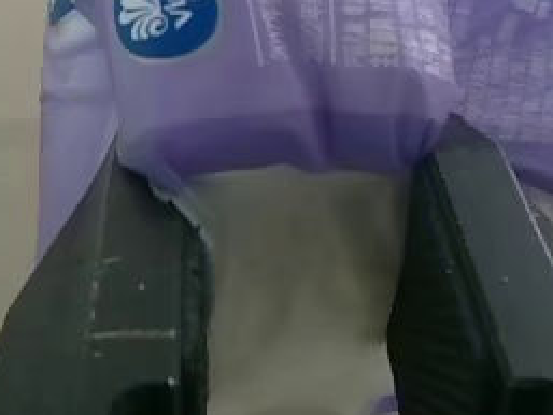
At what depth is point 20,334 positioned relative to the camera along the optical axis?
0.208 feet

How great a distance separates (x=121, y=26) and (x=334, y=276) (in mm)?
31

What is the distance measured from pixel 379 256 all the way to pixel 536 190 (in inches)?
0.88

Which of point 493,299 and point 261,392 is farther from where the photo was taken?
point 261,392

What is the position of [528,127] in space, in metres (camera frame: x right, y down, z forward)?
(0.027, -0.009, 0.094)

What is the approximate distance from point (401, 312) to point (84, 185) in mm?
32

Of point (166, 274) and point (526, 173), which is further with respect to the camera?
point (526, 173)

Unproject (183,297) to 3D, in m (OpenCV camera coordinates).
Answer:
(-0.007, 0.007, 0.064)

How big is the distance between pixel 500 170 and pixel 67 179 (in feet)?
0.13

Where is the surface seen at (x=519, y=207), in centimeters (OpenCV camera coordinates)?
(1.9, 0.0, 7.1)

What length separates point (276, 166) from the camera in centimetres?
7.2

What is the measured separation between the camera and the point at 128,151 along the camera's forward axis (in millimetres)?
70

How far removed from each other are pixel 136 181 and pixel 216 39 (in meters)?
0.01

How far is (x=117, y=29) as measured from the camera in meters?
0.07

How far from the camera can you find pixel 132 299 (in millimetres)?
64

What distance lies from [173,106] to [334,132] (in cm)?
1.4

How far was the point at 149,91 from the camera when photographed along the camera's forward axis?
0.07m

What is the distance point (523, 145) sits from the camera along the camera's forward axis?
0.09 m

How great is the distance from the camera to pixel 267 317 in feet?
0.29

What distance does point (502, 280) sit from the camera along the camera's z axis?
66mm

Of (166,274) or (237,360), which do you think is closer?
(166,274)
